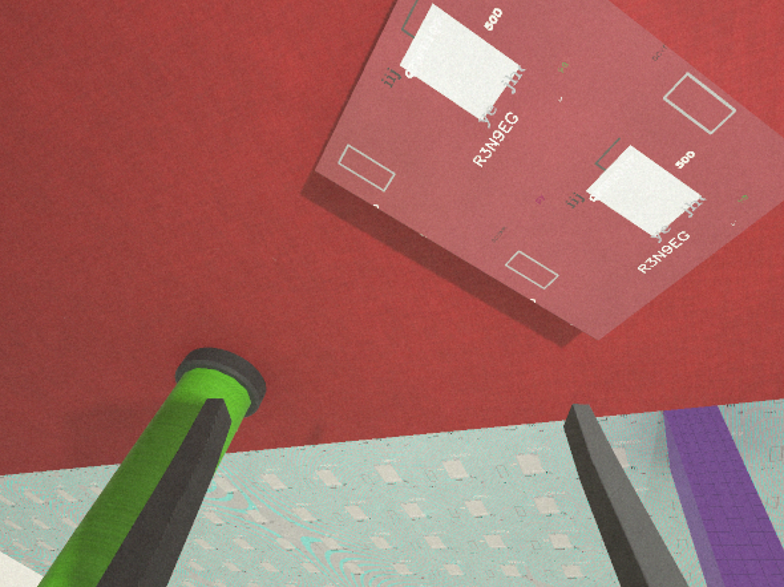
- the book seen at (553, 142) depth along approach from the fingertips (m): 0.17
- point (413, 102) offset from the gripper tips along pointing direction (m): 0.18
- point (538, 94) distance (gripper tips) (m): 0.19
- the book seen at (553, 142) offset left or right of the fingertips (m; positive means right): 0.08
